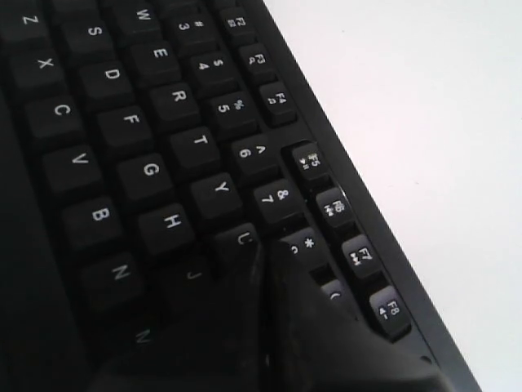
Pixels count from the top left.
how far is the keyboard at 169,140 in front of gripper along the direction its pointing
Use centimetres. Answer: 3.3
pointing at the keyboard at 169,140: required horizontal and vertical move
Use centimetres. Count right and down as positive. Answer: [-3.2, -3.8]
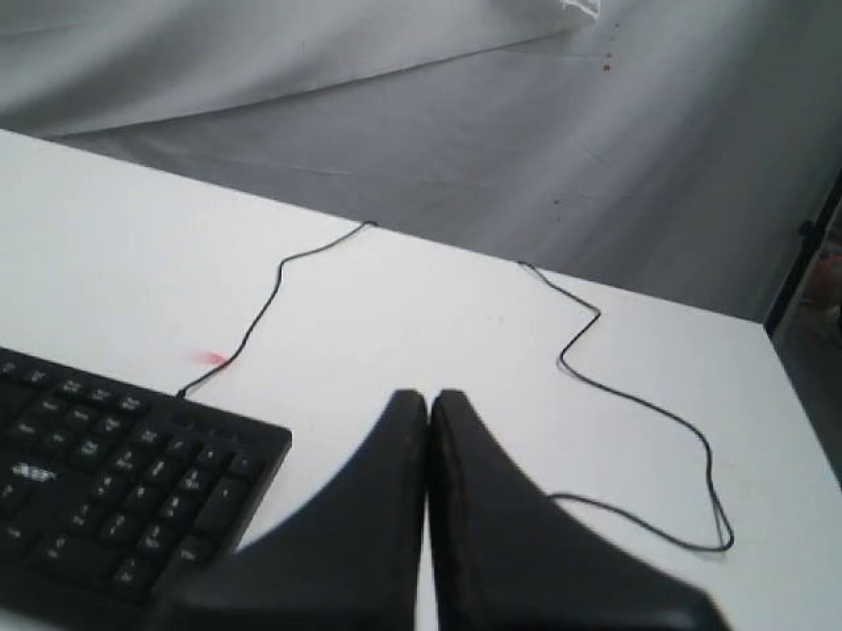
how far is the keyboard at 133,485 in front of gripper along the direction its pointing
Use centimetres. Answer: 19.2
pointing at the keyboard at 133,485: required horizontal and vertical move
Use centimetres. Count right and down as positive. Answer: [-15.3, +14.8]
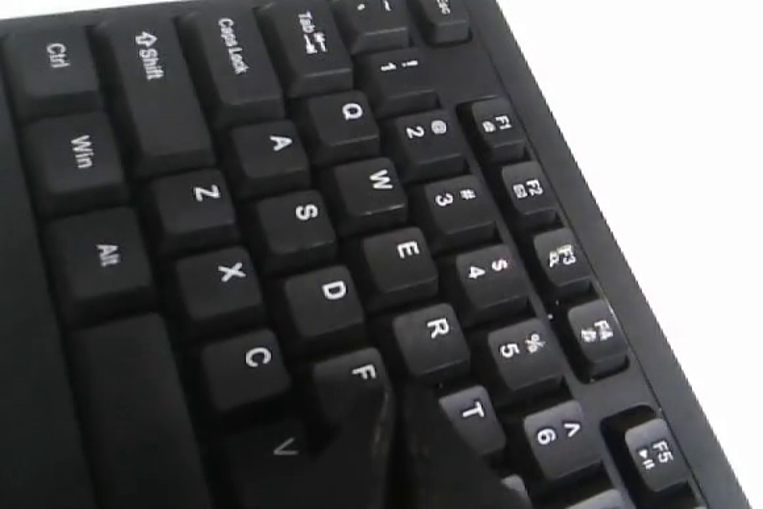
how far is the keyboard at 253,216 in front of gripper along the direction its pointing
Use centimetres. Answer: 3.6
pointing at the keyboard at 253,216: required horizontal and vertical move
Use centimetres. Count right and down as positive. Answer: [-3.0, -3.9]
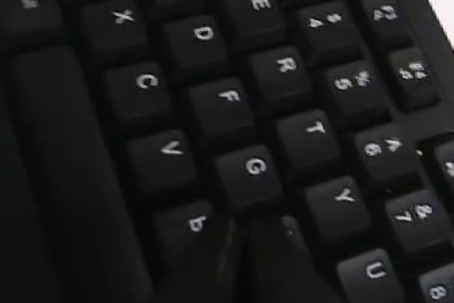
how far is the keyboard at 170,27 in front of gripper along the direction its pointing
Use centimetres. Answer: 7.1
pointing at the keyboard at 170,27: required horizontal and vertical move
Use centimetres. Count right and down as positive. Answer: [-1.7, -3.3]
